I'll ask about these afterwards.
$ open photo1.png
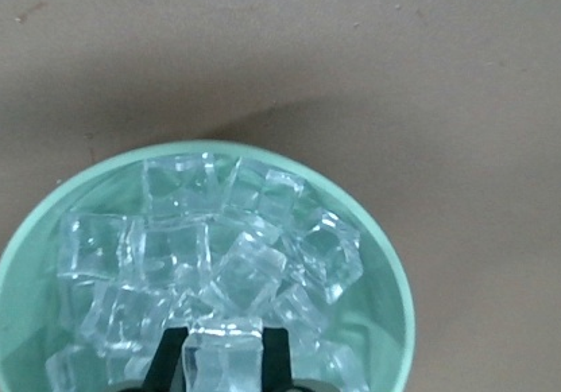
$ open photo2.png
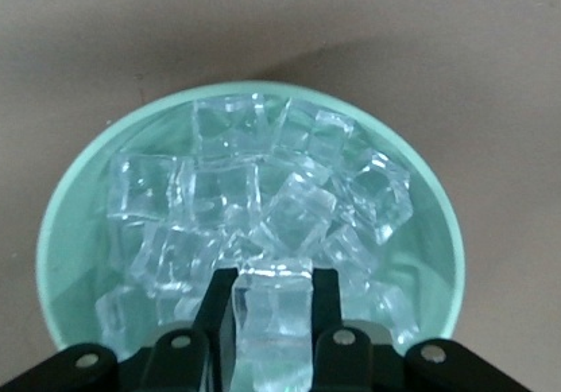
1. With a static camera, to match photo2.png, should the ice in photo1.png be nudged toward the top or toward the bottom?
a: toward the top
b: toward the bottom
a
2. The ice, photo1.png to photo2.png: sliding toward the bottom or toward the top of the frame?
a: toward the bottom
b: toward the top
b
